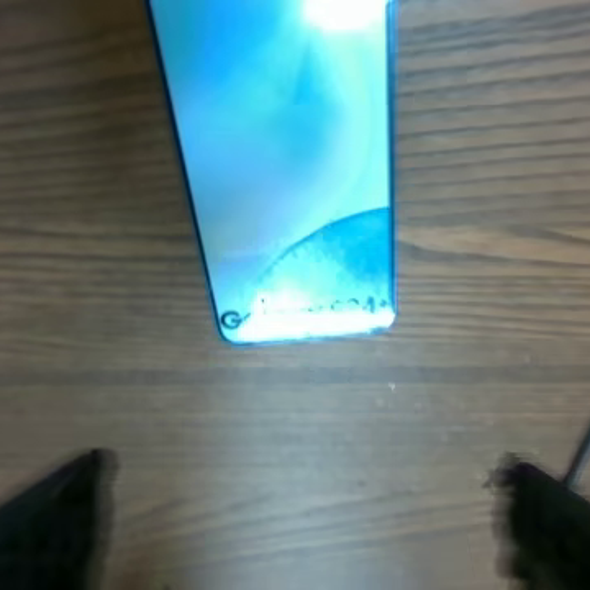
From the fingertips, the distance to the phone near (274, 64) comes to 0.127 m.
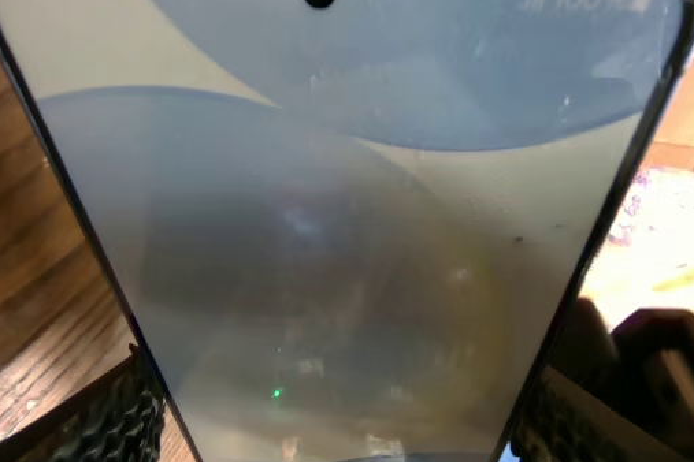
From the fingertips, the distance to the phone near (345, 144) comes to 0.059 m.
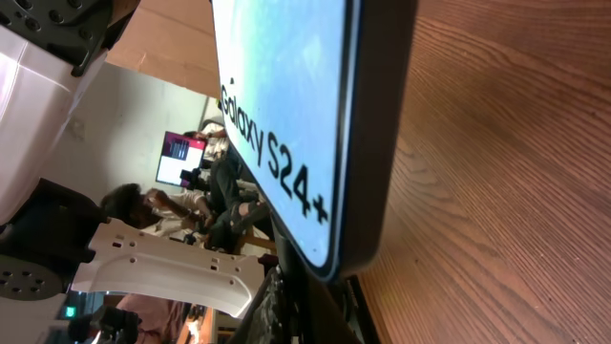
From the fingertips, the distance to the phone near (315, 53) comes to 0.075 m.
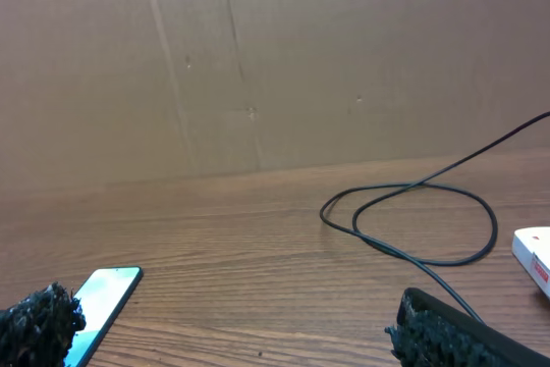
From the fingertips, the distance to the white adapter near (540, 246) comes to 0.351 m.
